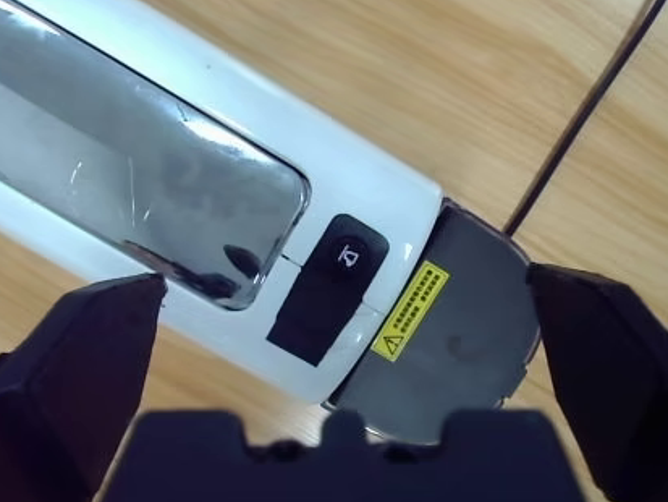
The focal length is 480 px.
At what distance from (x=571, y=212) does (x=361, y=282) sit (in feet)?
0.910

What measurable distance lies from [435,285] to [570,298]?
98 mm

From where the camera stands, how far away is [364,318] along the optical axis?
154 mm

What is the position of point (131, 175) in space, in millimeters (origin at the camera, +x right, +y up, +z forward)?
(-62, 23, 151)

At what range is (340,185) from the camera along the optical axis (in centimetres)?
15.6

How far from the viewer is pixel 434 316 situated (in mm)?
202

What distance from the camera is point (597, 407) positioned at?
0.091 metres

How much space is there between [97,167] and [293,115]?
0.063 metres

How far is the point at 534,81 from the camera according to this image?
36.6cm

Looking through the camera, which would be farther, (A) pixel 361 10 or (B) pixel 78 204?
(A) pixel 361 10

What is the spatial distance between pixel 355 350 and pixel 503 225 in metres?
0.249

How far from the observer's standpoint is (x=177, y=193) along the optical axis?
0.151m

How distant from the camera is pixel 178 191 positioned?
0.496ft

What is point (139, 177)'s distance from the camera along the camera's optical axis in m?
0.151

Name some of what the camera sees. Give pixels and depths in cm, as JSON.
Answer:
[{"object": "silver lid", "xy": [71, 136], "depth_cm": 15.1}]

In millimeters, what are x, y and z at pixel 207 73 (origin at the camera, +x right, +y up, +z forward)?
(-40, 56, 160)

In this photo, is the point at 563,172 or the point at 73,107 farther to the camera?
the point at 563,172

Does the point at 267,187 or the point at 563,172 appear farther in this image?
the point at 563,172
